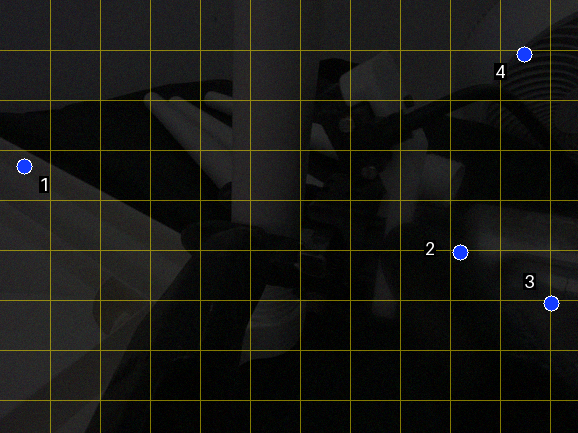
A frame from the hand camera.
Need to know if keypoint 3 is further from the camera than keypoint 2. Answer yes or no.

yes

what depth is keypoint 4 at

17.3 inches

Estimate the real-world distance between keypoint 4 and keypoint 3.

16.6 inches

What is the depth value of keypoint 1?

12.0 inches

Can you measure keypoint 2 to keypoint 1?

13.8 inches

